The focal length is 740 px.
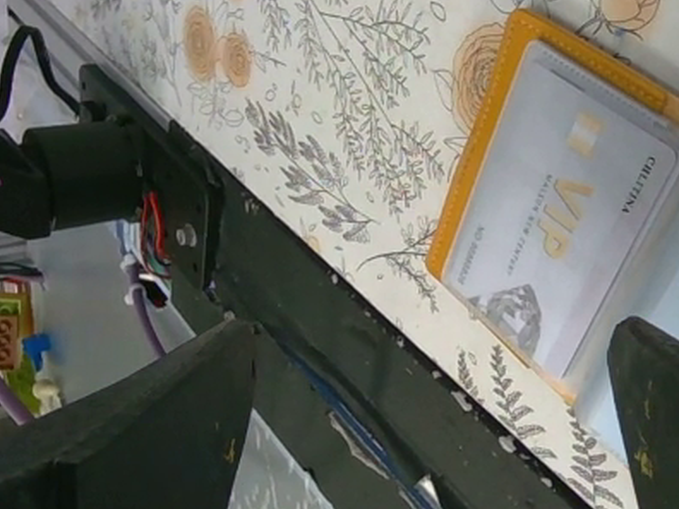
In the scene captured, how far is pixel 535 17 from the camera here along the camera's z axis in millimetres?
214

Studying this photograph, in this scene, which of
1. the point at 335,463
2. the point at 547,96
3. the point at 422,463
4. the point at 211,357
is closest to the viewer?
the point at 211,357

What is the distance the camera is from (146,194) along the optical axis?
47.1cm

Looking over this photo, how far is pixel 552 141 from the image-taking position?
210mm

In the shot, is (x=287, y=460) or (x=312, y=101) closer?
(x=312, y=101)

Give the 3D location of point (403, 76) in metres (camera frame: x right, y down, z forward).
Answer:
(0.025, -0.066, 0.275)

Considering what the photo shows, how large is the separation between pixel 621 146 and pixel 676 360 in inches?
3.88

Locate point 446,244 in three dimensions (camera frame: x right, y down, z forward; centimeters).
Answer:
(3.9, -0.4, 26.4)

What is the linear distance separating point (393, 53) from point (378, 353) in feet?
0.420

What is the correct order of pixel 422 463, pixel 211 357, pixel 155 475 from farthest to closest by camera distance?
pixel 422 463, pixel 211 357, pixel 155 475

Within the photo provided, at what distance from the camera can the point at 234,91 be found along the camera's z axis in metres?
0.384

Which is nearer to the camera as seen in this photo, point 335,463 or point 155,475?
point 155,475

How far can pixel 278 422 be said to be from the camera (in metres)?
0.411

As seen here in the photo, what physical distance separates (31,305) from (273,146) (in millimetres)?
589

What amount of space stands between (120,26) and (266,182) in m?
0.190

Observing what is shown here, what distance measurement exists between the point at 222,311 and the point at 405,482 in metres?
0.168

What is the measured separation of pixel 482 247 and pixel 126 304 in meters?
0.409

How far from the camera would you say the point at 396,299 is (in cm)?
30.5

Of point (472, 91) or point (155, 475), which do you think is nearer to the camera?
point (155, 475)

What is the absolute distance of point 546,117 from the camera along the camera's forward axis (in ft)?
0.690

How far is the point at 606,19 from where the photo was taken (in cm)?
19.9

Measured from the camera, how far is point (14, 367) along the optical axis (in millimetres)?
864

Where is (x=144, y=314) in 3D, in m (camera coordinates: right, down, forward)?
(-0.132, 0.041, 0.536)
